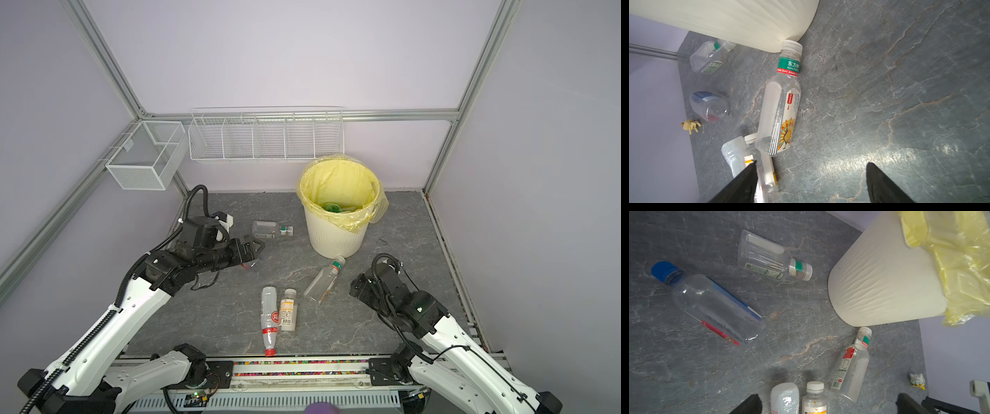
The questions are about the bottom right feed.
What move in the gripper's own frame would carry the fingertips to the blue-cap bottle seen at 713,306? [inches]

left 7.1, up 0.6, forward 6.0

